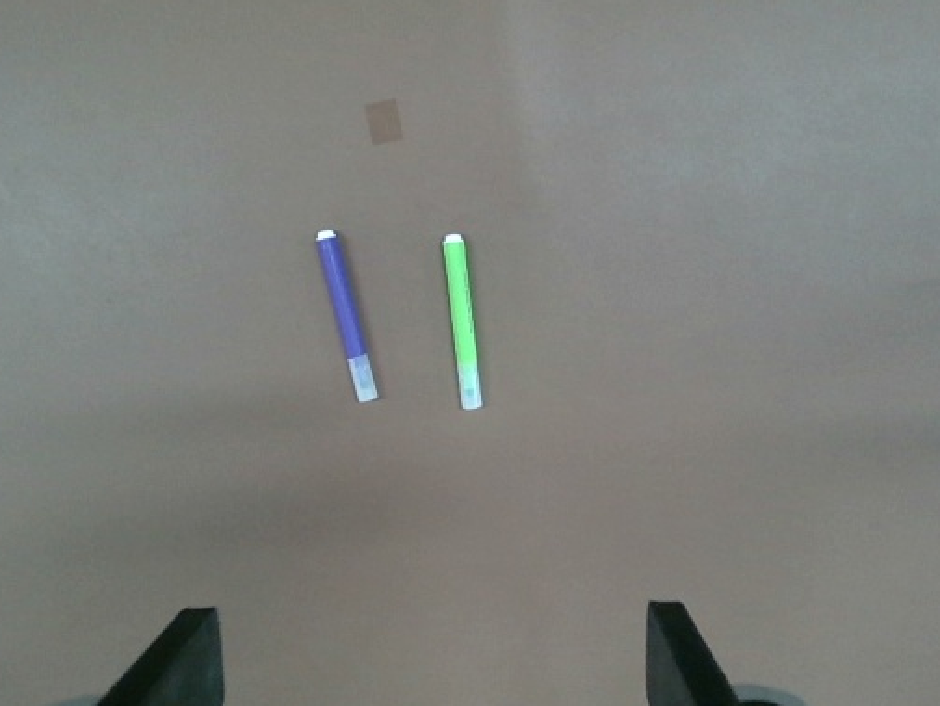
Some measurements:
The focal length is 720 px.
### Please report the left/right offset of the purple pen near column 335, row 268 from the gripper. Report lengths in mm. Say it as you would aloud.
Left by one hundred one millimetres

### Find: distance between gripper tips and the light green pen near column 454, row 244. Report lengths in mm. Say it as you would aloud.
Three hundred ninety-six millimetres

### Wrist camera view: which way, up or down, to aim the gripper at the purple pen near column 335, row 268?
Up

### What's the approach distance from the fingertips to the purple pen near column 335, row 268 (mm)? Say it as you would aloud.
Three hundred eighty-four millimetres

